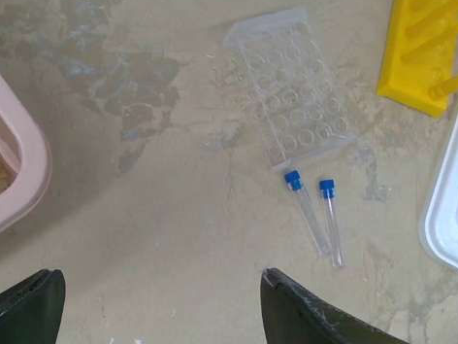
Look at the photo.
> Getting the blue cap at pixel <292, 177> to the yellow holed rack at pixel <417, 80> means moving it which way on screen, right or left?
right
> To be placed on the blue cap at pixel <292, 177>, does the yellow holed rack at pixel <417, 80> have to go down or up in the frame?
down
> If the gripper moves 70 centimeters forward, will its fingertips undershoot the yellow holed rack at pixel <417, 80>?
No
